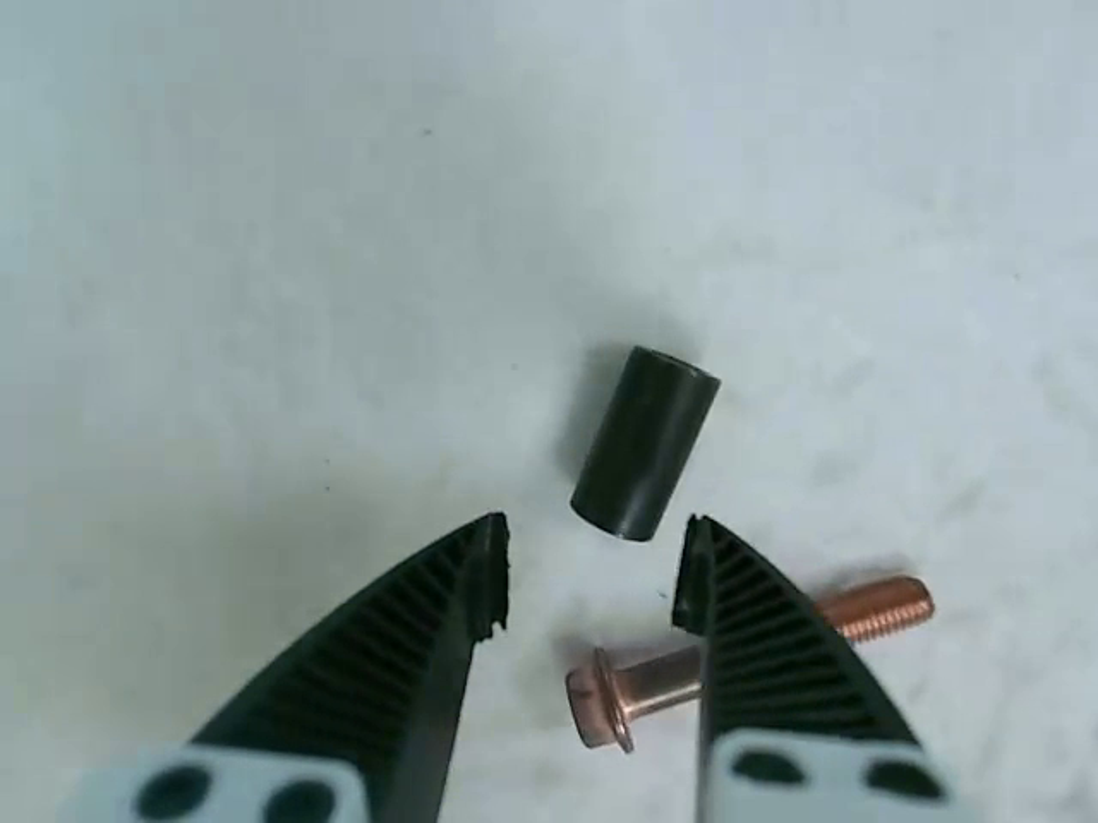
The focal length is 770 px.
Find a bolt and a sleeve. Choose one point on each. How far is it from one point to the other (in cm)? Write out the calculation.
Bolt: at (639, 683), depth ≈ 15.6 cm
Sleeve: at (645, 441), depth ≈ 14.5 cm
Gap across the image ≈ 4.9 cm
Depth gap = 15.6 - 14.5 = 1.1 cm
Distance = sqrt(gap across the image^2 + depth gap^2) = sqrt(4.9^2 + 1.1^2) = 5.0 cm
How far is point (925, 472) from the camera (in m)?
0.16
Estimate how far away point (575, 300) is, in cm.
15.8
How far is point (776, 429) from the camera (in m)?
0.16
